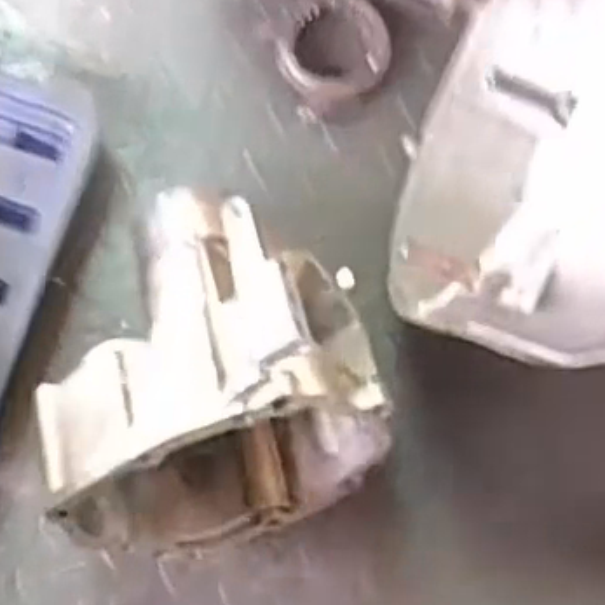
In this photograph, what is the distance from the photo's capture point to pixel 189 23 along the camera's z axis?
2.425ft

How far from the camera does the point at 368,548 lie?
26.27 inches

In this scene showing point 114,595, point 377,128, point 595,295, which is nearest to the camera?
point 595,295

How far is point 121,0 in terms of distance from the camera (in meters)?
0.74

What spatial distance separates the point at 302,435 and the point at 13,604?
206mm

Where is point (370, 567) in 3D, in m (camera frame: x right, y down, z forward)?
(0.042, 0.164, 0.665)

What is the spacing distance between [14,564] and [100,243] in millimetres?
210

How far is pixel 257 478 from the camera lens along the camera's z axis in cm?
63.2

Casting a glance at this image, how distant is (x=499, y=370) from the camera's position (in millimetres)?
694

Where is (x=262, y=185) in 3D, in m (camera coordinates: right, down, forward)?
(-0.027, -0.075, 0.712)

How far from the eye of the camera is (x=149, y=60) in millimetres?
734

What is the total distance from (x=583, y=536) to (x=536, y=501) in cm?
3.5

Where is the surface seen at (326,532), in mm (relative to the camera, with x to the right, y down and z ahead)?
(15, 142, 662)

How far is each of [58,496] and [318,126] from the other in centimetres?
30.7

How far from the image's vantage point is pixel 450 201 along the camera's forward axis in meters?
0.69

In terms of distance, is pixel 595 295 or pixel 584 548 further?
pixel 584 548

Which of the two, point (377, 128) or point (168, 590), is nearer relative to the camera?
point (168, 590)

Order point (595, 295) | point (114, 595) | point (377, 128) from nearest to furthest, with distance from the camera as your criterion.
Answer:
point (595, 295)
point (114, 595)
point (377, 128)

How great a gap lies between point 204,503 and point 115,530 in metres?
0.06

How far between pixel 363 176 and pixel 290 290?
0.626 feet

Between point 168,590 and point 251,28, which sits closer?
point 168,590

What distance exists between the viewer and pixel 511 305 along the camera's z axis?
0.50 meters

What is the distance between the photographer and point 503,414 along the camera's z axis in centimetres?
69.2
